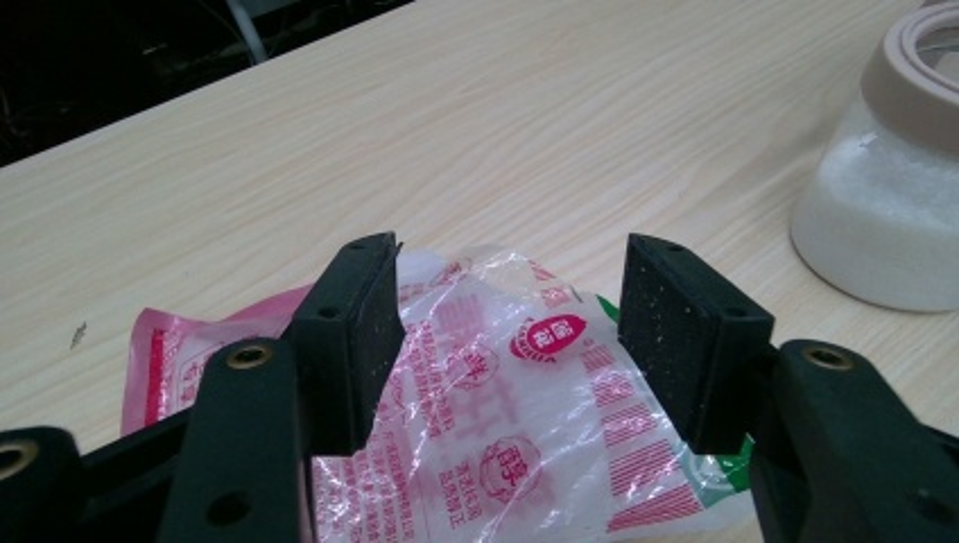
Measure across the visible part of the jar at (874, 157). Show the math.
True size ~ 9.9 cm
Opposite edges: (874, 53), (874, 304)
Apparent size = 304 - 53 = 251 px
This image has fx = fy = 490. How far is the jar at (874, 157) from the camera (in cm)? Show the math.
Depth = focal length * true size / apparent size = 490 * 9.9 / 251 = 19.3 cm
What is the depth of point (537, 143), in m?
0.306
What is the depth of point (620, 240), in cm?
24.9
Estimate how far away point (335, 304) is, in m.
0.079
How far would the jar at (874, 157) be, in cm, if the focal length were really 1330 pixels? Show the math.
Depth = focal length * true size / apparent size = 1330 * 9.9 / 251 = 52.5 cm
